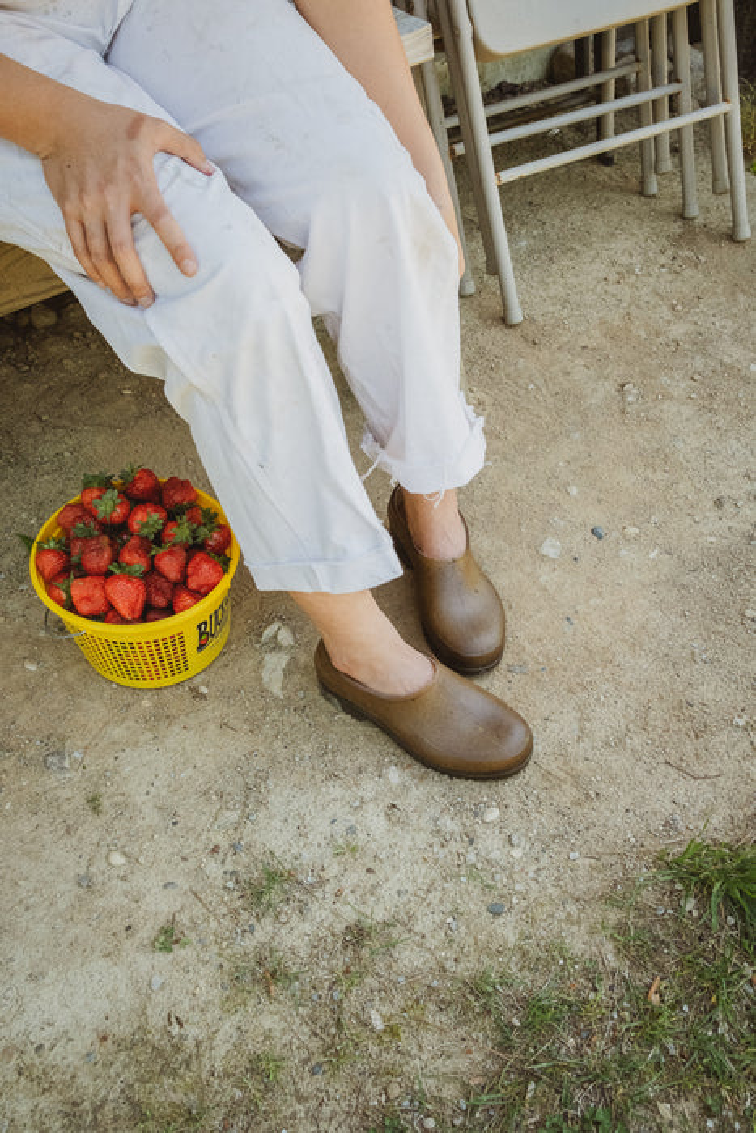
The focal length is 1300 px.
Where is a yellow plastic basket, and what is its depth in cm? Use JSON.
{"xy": [149, 638], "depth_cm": 144.0}
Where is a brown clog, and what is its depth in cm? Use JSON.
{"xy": [439, 721], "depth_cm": 141.7}
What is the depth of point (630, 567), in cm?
165.5
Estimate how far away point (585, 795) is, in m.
1.432
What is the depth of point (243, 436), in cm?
117.9
